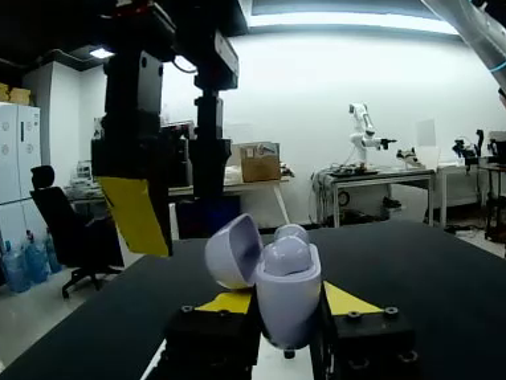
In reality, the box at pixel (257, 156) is 33 cm wide.
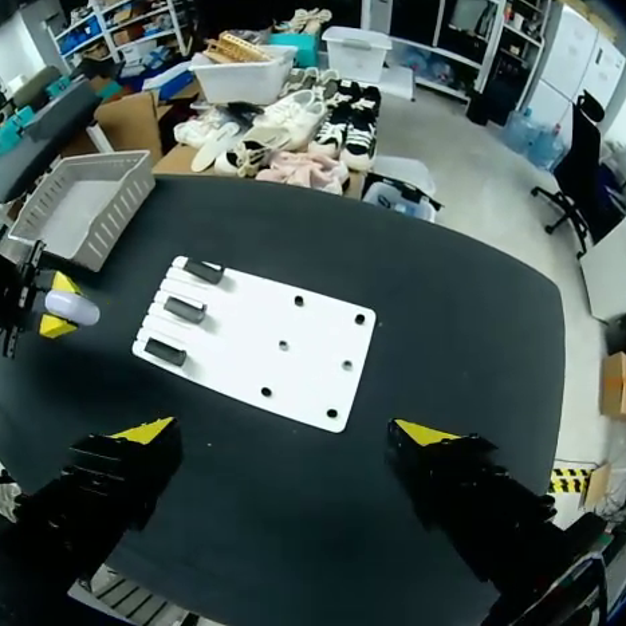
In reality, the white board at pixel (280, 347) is 16 cm wide.
